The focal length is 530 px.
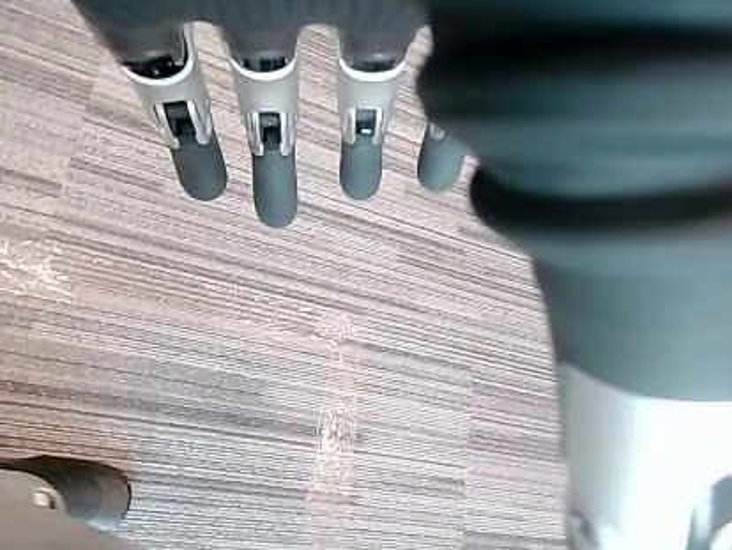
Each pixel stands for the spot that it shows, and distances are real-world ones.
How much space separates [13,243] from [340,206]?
37.6cm

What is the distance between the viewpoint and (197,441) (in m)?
0.543

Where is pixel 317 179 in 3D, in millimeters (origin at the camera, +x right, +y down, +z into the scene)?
(-65, -123, 684)

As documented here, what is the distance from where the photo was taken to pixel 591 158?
45mm

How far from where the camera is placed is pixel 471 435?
727 mm

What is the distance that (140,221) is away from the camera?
556 millimetres

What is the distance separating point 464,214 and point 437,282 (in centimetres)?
11.9

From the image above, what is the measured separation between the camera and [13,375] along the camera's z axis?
469 mm

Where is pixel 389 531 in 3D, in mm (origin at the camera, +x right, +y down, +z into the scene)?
(27, 308, 638)

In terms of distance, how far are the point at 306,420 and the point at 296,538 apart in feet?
0.417

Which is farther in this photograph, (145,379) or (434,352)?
(434,352)

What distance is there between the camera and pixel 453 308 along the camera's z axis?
2.476 feet

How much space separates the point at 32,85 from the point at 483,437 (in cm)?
68.8

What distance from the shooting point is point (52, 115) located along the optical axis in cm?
52.9

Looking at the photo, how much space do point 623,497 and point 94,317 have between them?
1.773 feet

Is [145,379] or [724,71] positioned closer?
[724,71]

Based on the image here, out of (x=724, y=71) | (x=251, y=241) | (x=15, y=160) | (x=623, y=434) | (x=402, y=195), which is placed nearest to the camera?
(x=724, y=71)

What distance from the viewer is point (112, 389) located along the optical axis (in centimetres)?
50.9

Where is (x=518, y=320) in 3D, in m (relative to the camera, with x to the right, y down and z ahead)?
(0.223, 0.069, 0.815)

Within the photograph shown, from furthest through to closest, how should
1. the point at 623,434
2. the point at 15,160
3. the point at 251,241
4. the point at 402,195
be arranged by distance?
the point at 402,195, the point at 251,241, the point at 15,160, the point at 623,434

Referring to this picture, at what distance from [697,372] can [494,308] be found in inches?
29.66

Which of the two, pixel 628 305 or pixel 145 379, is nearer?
pixel 628 305

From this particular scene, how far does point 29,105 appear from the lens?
51.9cm
